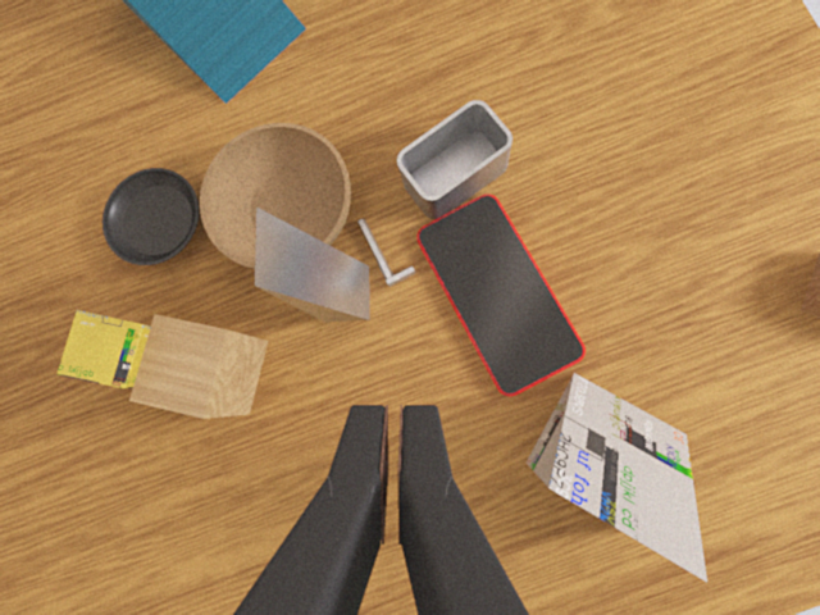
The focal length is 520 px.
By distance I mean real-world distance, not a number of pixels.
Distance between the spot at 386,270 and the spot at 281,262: 129 millimetres
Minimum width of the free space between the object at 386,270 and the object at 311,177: 14 millimetres
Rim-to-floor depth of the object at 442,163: 42 millimetres
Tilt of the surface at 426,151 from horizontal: 90 deg
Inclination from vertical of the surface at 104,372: 77 deg
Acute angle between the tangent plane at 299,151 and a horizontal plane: 39 deg
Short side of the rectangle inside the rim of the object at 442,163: 44 millimetres
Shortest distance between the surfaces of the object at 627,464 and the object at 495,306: 6 millimetres
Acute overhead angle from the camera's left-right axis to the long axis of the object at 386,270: 63 deg
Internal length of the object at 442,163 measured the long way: 79 millimetres
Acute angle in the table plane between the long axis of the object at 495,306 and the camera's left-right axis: 63 deg
